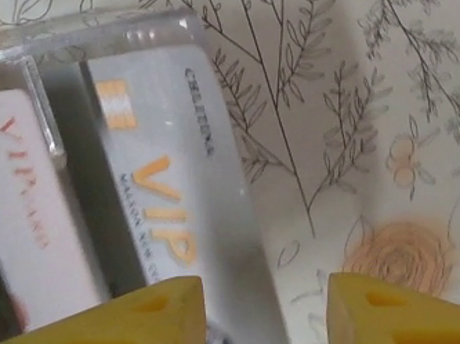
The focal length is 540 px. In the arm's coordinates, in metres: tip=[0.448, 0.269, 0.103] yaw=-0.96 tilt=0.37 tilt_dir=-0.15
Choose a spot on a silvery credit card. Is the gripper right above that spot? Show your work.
Silvery credit card: pixel (169, 142)
Spot straight below the gripper: (243, 251)
Error right in the image ≈ -0.013 m
Error up in the image ≈ 0.023 m
Image right, in the arm's axes = (cos(yaw), sin(yaw)) = (cos(-0.96), sin(-0.96)) = (0.574, -0.819)
Image up, in the arm's axes = (-sin(yaw), cos(yaw)) = (0.819, 0.574)
Move = error right * image right + error up * image up = -0.013 * (0.574, -0.819) + 0.023 * (0.819, 0.574) = (0.011, 0.024) m
Target = tip + move = (0.448, 0.269) + (0.011, 0.024) = (0.459, 0.293) m
Distance to move = sqrt(0.011^2 + 0.024^2) = 0.026 m
Lined up (within 0.02 m)? 0.026 >= 0.02, so no
